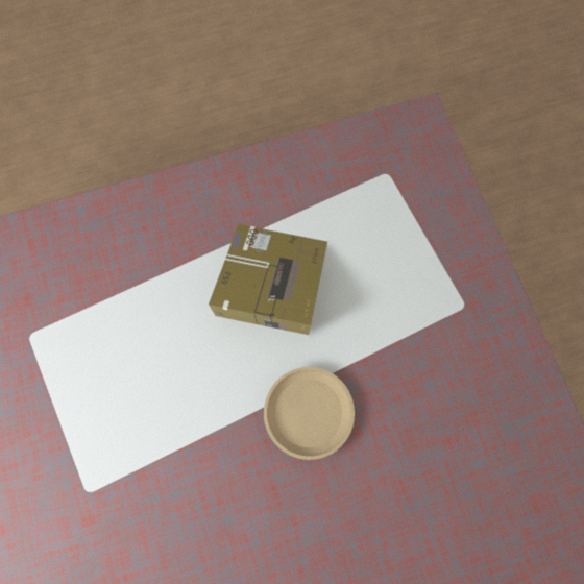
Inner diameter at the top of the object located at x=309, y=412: 12.2 centimetres
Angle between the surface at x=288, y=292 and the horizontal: 26 degrees
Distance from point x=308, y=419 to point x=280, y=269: 22.6 centimetres
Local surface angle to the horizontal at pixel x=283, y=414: 0 degrees
